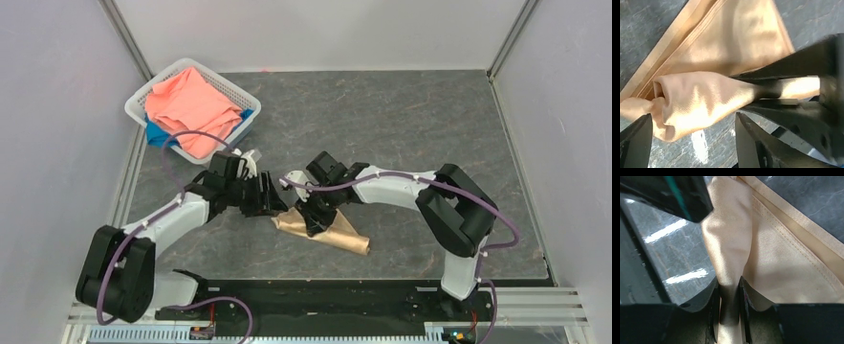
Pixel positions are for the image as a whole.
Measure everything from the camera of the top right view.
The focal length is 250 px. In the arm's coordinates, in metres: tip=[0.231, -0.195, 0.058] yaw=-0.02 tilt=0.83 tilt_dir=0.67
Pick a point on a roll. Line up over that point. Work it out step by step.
Roll: pixel (698, 100)
Where the gripper would land: (669, 105)
Gap right in the image: about 0.022 m
Gap up in the image: about -0.002 m
Image right, in the arm's axes = (cos(yaw), sin(yaw)) = (cos(-0.02), sin(-0.02)) = (1.000, -0.020)
Image up, in the arm's axes = (-sin(yaw), cos(yaw)) = (0.020, 1.000)
Move = gap right * image right + gap up * image up = 0.022 * (1.000, -0.020) + (-0.002) * (0.020, 1.000) = (0.022, -0.002) m
Target = tip + move = (0.231, -0.195) + (0.022, -0.002) = (0.253, -0.197) m
Distance to move = sqrt(0.022^2 + (-0.002)^2) = 0.022 m
Lined up to begin with (within 0.02 m)? 0.022 >= 0.02, so no
